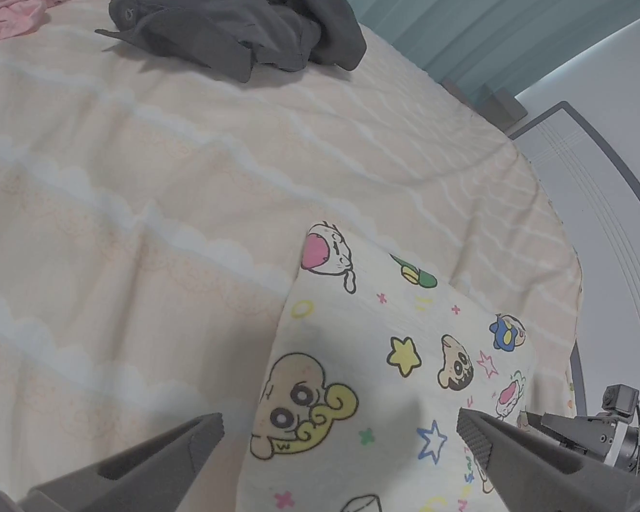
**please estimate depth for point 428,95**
658 mm

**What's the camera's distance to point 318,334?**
110 mm

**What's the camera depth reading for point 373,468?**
81 mm

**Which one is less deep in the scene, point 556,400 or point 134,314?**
point 134,314

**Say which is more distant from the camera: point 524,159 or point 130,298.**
point 524,159

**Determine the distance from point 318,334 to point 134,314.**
86 mm

